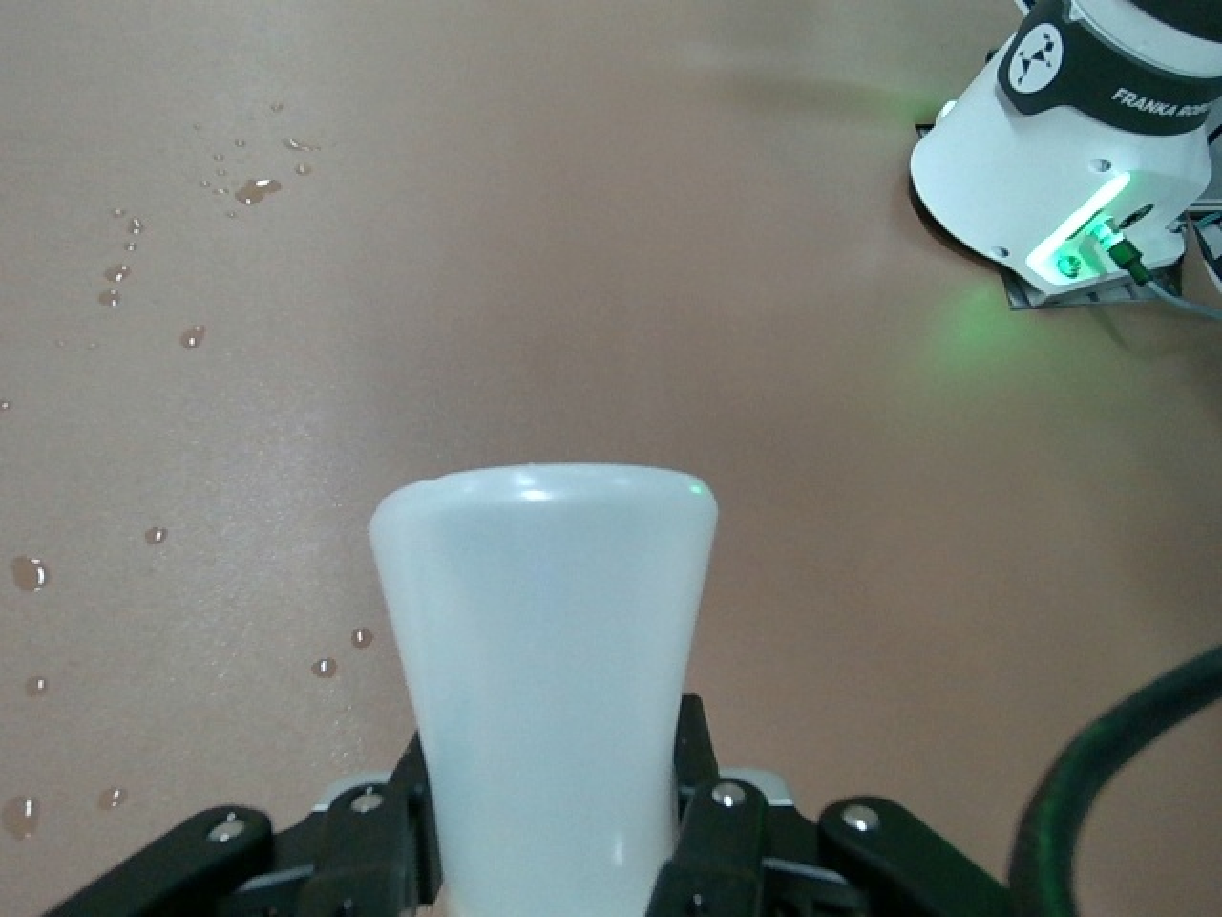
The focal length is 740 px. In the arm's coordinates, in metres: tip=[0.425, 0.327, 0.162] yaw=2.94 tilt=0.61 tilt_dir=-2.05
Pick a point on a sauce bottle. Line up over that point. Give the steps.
Sauce bottle: pixel (545, 667)
Where the gripper would land: (566, 730)
Error right in the picture ≈ -0.010 m
Error up in the picture ≈ 0.005 m
Picture right, in the arm's axes = (cos(yaw), sin(yaw)) = (cos(2.94), sin(2.94)) = (-0.980, 0.200)
Picture up, in the arm's axes = (-sin(yaw), cos(yaw)) = (-0.200, -0.980)
Move = error right * picture right + error up * picture up = -0.010 * (-0.980, 0.200) + 0.005 * (-0.200, -0.980) = (0.009, -0.007) m
Goal = tip + move = (0.425, 0.327) + (0.009, -0.007) = (0.434, 0.320) m
Distance to move = sqrt(0.009^2 + (-0.007)^2) = 0.011 m
Already lined up (within 0.02 m)? 0.011 < 0.02, so yes
